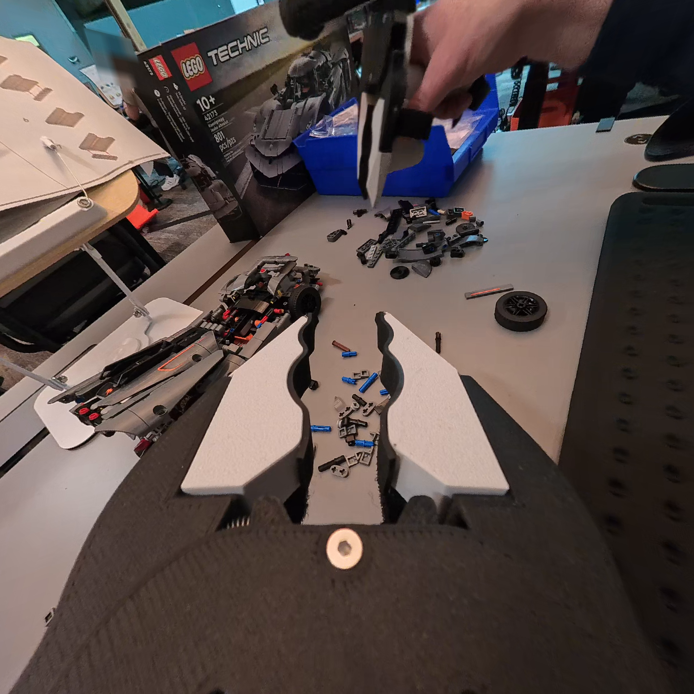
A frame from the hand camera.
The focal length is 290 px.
Point x=253, y=222 is how far from the camera in centimetres? Format: JSON
Answer: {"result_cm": 52.1}
depth from camera for point x=611, y=124
Measure in centimetres. Format: JSON
Answer: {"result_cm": 46.0}
What's the distance from my viewpoint to point x=103, y=293 in centimetres? Format: JSON
Answer: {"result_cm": 109.5}
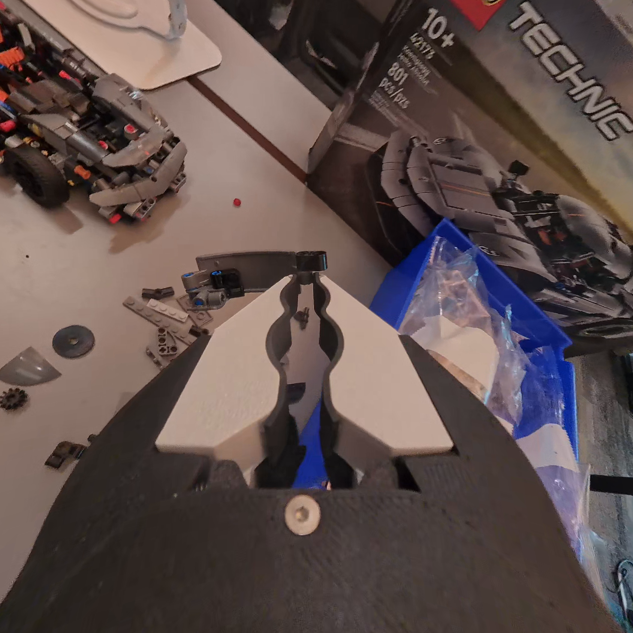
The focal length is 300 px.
Point x=585, y=273 is how far from the camera in centimetres? Format: JSON
Answer: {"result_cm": 30.1}
depth from camera for point x=190, y=543
Measure in centimetres. Format: JSON
Answer: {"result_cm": 4.7}
What's the distance from my viewpoint to point x=279, y=44 in centimetres? Format: JSON
Answer: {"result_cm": 164.2}
